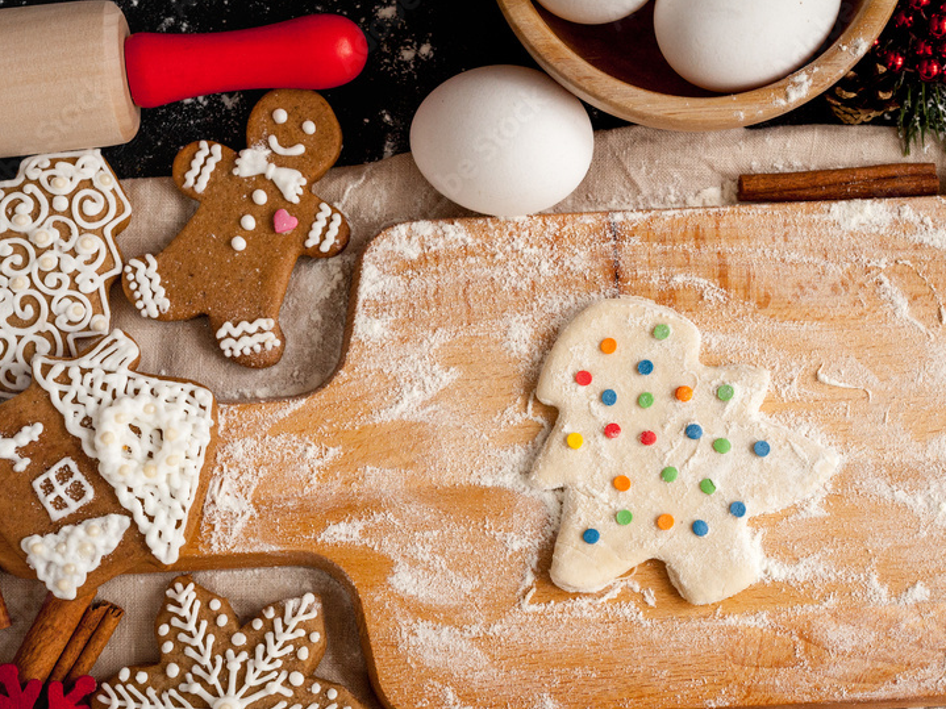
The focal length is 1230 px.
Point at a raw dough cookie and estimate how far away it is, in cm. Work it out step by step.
Location: (662, 455)
Edges: (580, 313), (741, 589)
Size in the image = √((741 − 580)² + (589 − 313)²) = 320 px
Actual size ≈ 10.3 cm
Distance = focal length × actual size ÷ size in the image = 1230 × 10.3 ÷ 320 = 39.6 cm
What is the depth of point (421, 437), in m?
0.404
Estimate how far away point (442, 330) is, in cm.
40.7
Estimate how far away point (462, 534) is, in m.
0.401
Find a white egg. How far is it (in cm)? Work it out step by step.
Location: (503, 140)
Edges: (411, 132), (592, 149)
Size in the image = √((592 − 411)² + (149 − 132)²) = 182 px
Actual size ≈ 5.7 cm
Distance = focal length × actual size ÷ size in the image = 1230 × 5.7 ÷ 182 = 38.5 cm
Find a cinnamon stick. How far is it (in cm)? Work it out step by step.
Location: (842, 183)
Edges: (740, 188), (937, 178)
Size in the image = √((937 − 740)² + (188 − 178)²) = 197 px
Actual size ≈ 6.7 cm
Distance = focal length × actual size ÷ size in the image = 1230 × 6.7 ÷ 197 = 41.8 cm
